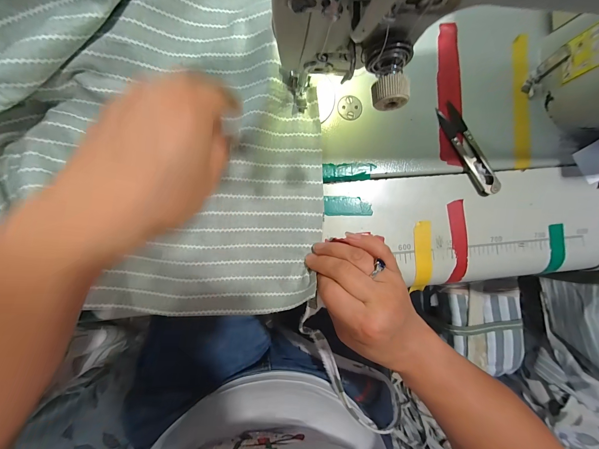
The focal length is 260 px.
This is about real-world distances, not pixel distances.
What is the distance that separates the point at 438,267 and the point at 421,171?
0.323 ft

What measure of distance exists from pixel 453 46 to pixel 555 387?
0.808 m

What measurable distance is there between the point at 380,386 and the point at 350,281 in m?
0.286

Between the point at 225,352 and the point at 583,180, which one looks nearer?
the point at 583,180

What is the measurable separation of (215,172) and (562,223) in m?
0.351

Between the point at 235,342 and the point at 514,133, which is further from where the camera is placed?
the point at 235,342

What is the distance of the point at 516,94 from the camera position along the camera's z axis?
0.277 m

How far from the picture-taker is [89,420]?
0.554 meters

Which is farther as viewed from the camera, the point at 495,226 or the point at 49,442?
the point at 49,442

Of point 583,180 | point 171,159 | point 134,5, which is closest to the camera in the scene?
point 171,159

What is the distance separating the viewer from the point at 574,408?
59.5 cm

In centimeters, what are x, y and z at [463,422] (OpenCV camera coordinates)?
(15.1, 18.3, 24.1)

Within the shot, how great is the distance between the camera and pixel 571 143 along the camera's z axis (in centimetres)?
28.2

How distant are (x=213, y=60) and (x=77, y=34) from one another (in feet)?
0.326

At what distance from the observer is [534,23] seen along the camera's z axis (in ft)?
0.907

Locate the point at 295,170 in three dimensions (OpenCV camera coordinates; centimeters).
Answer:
(-0.4, -5.1, 25.3)

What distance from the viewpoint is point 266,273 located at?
249 mm

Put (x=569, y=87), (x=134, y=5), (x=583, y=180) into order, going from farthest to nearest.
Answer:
1. (x=583, y=180)
2. (x=569, y=87)
3. (x=134, y=5)

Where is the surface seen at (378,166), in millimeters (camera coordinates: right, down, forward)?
(79, -58, 264)

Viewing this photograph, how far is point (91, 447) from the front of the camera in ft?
1.802

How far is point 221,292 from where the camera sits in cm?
24.1

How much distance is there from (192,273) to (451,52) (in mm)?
337

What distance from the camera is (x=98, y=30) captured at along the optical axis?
0.682 feet
